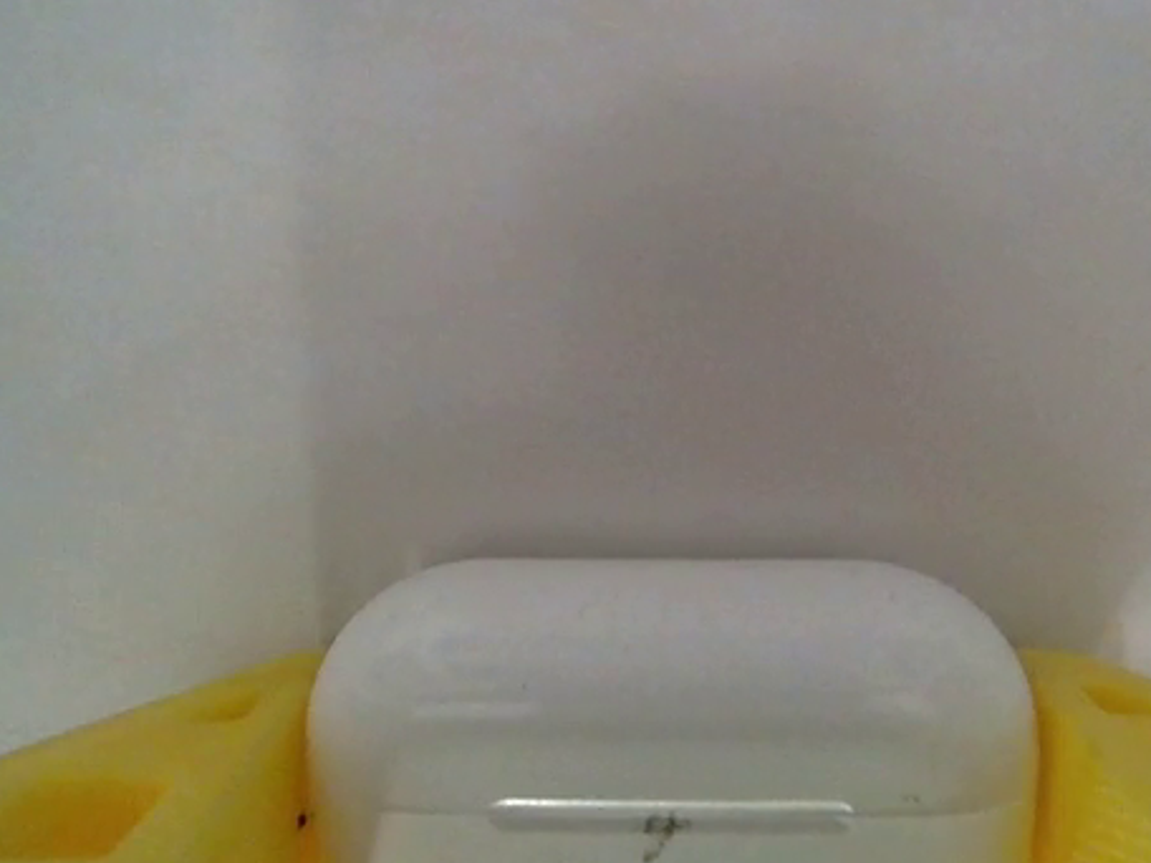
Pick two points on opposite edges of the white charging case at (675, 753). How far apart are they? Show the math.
Physical size ≈ 5.5 cm
Edges: (311, 753), (1033, 753)
Size in pixels = 1033 - 311 = 722 px
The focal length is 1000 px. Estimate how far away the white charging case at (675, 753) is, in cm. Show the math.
Depth = focal length * physical size / size in pixels = 1000 * 5.5 / 722 = 7.6 cm
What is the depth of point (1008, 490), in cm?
9.1
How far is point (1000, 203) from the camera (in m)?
0.09
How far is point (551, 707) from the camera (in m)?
0.07
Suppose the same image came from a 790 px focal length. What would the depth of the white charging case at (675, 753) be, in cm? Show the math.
Depth = focal length * physical size / size in pixels = 790 * 5.5 / 722 = 6.0 cm
